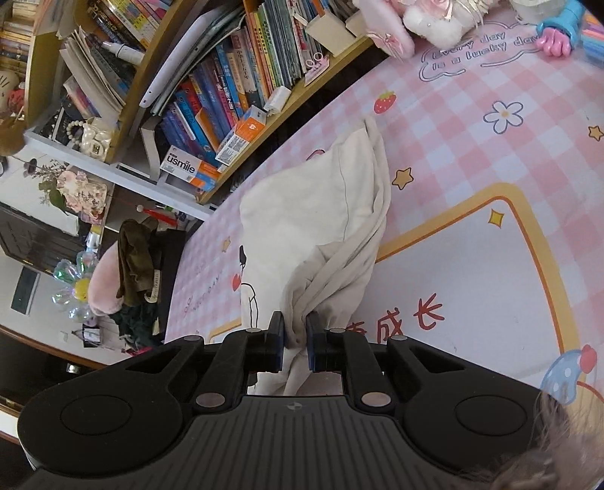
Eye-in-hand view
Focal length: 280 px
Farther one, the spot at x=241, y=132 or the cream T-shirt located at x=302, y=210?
spot at x=241, y=132
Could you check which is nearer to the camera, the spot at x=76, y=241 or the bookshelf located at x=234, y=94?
bookshelf located at x=234, y=94
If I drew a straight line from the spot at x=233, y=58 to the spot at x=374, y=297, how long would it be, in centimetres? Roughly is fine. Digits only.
50
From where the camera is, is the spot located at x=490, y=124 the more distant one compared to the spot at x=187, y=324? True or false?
False.
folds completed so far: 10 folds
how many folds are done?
10 folds
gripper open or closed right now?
The jaws are slightly open, with a narrow gap between them and cream fabric bunched there.
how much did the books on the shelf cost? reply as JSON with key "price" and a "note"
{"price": null, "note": "can't tell the cost of the books from a photo"}
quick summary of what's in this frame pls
A black gripper is at a piece of cream fabric on a pink checked table covering, with shelves of books behind and a cluttered room off to the left.
